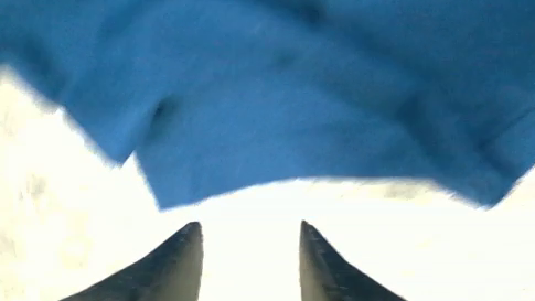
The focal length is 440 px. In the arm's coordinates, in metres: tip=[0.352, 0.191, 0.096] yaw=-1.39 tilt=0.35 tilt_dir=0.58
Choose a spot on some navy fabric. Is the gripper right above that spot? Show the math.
Navy fabric: at (242, 51)
Where the gripper would land: (278, 129)
Error right in the image ≈ -0.016 m
Error up in the image ≈ 0.042 m
Image right, in the arm's axes = (cos(yaw), sin(yaw)) = (cos(-1.39), sin(-1.39)) = (0.180, -0.984)
Image up, in the arm's axes = (-sin(yaw), cos(yaw)) = (0.984, 0.180)
Move = error right × image right + error up × image up = -0.016 × (0.180, -0.984) + 0.042 × (0.984, 0.180) = (0.038, 0.023) m
Target = tip + move = (0.352, 0.191) + (0.038, 0.023) = (0.390, 0.214) m
Length of the move = √(0.038² + 0.023²) = 0.044 m
Lined up (within 0.02 m)? 0.044 ≥ 0.02, so no
